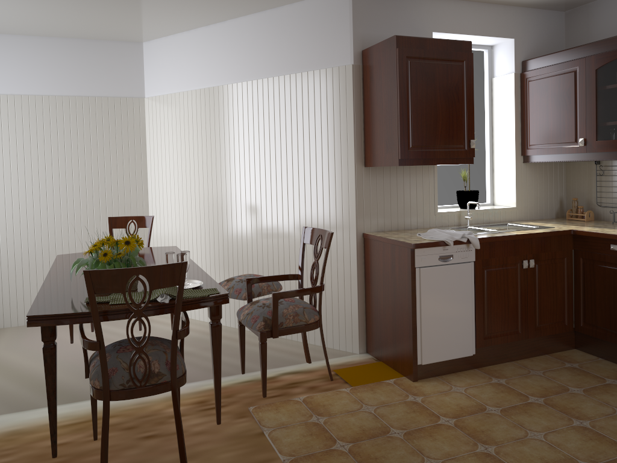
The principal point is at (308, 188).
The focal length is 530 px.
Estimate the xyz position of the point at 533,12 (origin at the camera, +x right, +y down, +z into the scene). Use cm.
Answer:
(173, -136, 410)

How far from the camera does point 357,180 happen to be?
3575 mm

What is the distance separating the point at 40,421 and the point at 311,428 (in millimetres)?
1409

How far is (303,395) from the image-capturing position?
2974 millimetres

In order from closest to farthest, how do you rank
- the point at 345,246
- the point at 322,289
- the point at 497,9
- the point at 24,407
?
the point at 322,289 < the point at 24,407 < the point at 345,246 < the point at 497,9

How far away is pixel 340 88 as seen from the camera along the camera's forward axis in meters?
3.60

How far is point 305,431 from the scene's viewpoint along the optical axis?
2544mm

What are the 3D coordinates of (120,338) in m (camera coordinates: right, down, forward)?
(-1.44, 1.15, 4.10)

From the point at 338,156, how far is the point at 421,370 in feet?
4.78

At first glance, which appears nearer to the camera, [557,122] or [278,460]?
[278,460]

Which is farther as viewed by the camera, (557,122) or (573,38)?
(573,38)

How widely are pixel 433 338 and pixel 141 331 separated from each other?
237 cm

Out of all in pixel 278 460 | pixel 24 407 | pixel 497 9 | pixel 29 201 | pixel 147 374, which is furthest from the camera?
pixel 29 201

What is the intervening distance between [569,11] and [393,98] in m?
2.00

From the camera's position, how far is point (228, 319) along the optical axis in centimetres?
433

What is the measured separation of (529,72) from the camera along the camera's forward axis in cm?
397

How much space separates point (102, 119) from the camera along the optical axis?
4716mm

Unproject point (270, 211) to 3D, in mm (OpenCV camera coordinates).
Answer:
(-289, 174, 4017)

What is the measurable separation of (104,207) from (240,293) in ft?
7.29

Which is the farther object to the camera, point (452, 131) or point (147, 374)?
point (452, 131)

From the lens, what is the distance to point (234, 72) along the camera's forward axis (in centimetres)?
418

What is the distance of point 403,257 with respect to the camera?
3.14 m

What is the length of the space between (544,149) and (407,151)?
4.32ft
